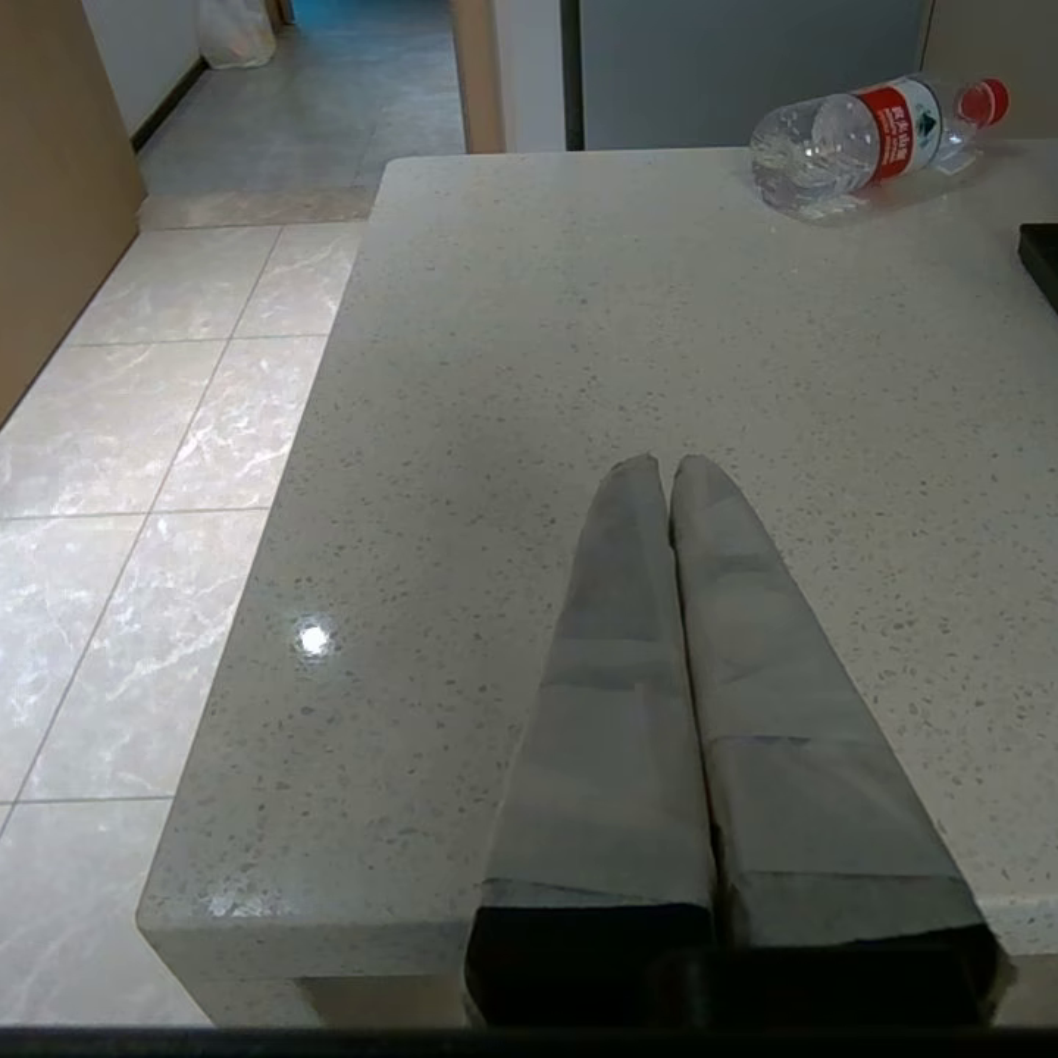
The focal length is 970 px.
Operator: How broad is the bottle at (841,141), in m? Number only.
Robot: 0.060
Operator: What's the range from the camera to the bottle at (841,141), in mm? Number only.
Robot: 654
